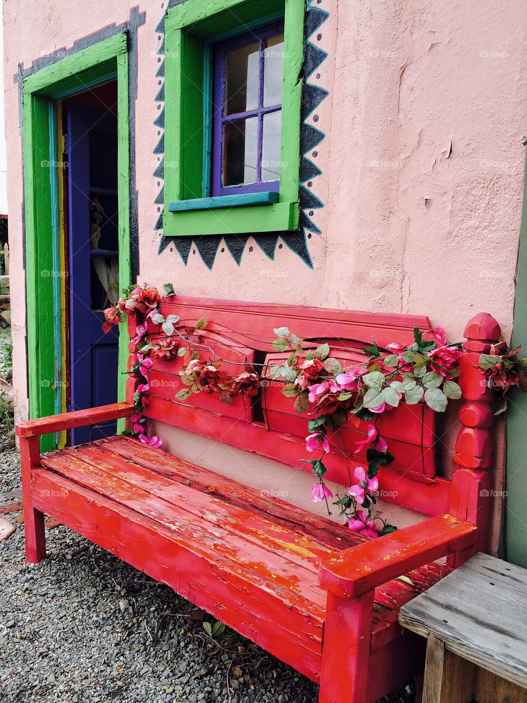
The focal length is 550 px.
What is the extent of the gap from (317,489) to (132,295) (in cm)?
153

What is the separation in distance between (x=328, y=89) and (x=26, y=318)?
290 centimetres

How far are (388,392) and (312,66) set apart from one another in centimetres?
141

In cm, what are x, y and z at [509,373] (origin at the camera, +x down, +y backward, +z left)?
(7, -169, -75)

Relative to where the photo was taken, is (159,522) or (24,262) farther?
(24,262)

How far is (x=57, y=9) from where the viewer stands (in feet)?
11.8

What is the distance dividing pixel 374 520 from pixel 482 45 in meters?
1.70

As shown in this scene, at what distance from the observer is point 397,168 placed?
2.04 m

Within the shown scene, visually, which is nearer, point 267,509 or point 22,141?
point 267,509

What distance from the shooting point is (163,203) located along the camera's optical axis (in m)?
2.99

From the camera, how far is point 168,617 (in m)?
2.38

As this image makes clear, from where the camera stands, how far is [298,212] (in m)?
2.36

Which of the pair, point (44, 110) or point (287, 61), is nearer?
point (287, 61)

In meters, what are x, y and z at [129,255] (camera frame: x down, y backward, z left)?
(-0.57, -3.28, 0.80)

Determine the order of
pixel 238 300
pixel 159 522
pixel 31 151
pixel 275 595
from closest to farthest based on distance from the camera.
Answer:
pixel 275 595 → pixel 159 522 → pixel 238 300 → pixel 31 151

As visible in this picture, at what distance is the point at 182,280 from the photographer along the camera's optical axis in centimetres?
296

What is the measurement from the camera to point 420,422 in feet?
6.17

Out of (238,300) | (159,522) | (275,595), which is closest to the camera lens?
(275,595)

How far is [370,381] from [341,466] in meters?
0.47

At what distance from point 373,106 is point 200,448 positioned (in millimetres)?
1824

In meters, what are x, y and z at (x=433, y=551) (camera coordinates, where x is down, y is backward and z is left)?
(0.56, -1.53, -0.47)

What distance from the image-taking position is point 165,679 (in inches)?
80.0

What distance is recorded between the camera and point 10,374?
5.78 meters
